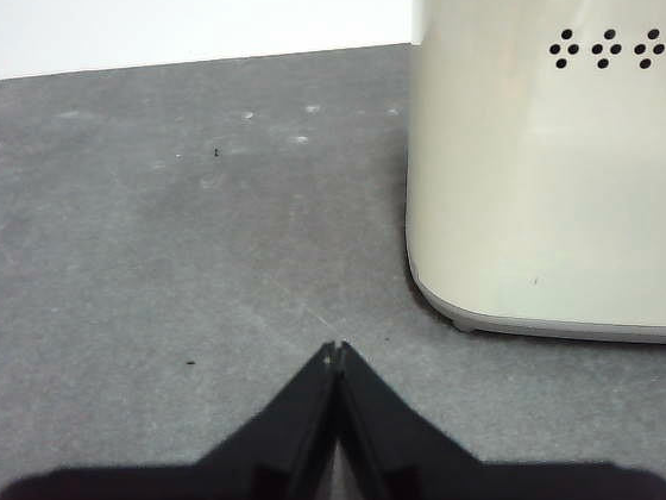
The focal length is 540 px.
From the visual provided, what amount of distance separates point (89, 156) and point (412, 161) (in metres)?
0.34

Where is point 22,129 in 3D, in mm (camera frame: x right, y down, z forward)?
(-313, -122, 548)

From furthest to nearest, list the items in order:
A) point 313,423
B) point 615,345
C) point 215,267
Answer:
point 215,267
point 615,345
point 313,423

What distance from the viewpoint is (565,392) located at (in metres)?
0.24

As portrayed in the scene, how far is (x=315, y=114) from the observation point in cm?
53.2

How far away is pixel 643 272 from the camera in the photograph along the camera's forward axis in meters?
0.23

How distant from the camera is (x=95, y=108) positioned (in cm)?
58.4

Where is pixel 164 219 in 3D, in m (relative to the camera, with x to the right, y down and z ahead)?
(-0.121, -0.022, 0.390)

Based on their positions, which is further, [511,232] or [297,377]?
[511,232]

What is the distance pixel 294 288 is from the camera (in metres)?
0.32

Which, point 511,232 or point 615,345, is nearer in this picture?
point 511,232

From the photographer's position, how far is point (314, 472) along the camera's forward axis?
0.09 m

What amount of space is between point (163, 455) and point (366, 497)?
173mm

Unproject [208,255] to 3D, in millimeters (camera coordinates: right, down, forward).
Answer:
(-81, 3, 351)

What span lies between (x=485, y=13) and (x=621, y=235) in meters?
0.10

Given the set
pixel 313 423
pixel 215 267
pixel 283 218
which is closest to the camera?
pixel 313 423

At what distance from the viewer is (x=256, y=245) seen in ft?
1.17

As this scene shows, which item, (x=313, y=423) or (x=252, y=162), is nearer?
(x=313, y=423)

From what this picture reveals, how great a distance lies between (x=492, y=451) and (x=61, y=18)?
2.266 ft

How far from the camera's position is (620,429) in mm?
227

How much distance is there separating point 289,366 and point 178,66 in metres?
0.54

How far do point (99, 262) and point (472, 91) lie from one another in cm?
26.2

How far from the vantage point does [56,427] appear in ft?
0.81
